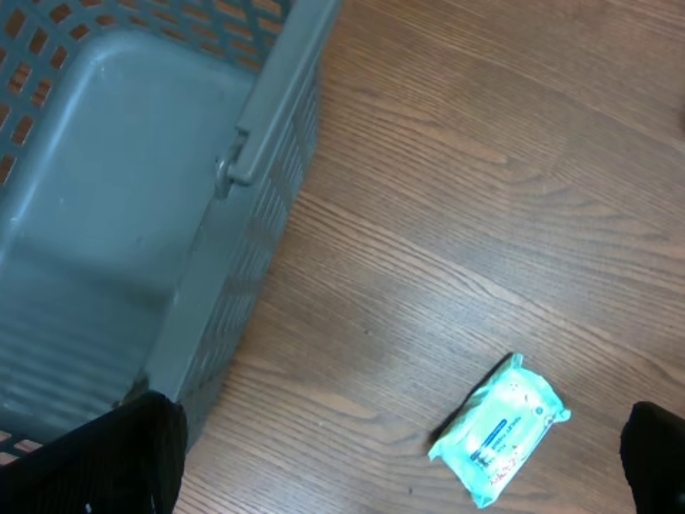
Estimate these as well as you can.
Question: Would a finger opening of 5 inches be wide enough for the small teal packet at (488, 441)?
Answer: Yes.

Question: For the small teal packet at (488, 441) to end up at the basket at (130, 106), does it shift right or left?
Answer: left

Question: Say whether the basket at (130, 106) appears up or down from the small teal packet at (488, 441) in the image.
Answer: up

